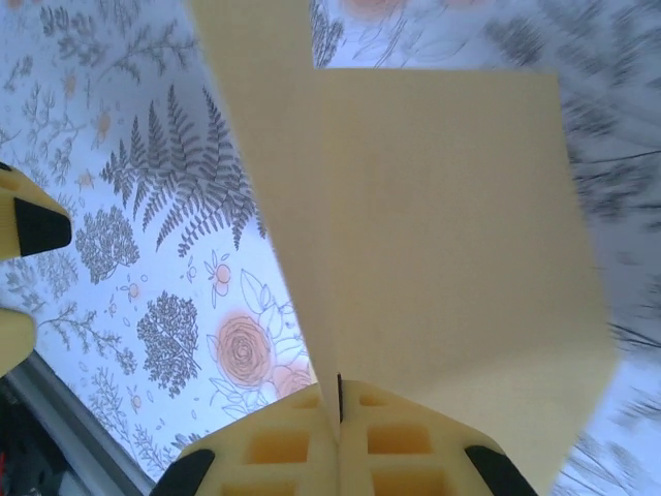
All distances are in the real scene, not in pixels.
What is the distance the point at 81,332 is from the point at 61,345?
3.1 centimetres

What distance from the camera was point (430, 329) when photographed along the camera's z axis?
157 mm

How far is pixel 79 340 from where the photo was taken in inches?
11.65

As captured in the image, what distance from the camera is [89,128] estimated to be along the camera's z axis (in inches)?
11.50

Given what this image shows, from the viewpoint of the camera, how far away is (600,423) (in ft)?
0.448

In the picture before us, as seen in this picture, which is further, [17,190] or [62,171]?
[62,171]

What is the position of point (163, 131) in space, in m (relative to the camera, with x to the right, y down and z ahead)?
(-0.106, -0.072, 0.251)

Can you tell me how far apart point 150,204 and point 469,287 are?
0.202 metres

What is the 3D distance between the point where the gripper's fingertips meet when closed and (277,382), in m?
0.120

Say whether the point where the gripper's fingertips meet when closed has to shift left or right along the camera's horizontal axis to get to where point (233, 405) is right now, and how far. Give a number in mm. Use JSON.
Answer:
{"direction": "left", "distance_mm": 56}

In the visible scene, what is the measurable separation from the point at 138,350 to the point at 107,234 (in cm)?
8.4

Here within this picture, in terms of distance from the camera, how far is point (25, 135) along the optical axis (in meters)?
0.341

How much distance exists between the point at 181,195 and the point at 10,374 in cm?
26.1

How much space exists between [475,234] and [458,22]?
3.41 inches

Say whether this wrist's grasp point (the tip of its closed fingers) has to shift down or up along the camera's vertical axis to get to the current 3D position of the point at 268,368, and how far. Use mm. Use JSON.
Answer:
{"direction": "down", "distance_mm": 27}

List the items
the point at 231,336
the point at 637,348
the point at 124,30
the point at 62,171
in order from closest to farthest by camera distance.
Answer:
the point at 637,348
the point at 231,336
the point at 124,30
the point at 62,171

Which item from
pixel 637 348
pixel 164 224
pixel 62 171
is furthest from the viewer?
pixel 62 171

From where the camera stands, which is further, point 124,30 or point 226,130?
point 124,30

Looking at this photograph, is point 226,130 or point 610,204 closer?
point 610,204

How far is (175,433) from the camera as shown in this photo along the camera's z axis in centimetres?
24.3

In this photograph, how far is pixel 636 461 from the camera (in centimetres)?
13.2

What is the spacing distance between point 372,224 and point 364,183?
0.058 feet

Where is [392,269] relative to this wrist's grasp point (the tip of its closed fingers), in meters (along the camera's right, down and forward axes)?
(0.023, -0.027, 0.070)

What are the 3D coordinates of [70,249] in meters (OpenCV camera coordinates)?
(-0.199, 0.001, 0.303)

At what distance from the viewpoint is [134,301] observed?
0.865 feet

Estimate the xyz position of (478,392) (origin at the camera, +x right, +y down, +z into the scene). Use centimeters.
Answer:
(5.4, 5.4, 15.0)

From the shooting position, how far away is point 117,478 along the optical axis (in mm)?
272
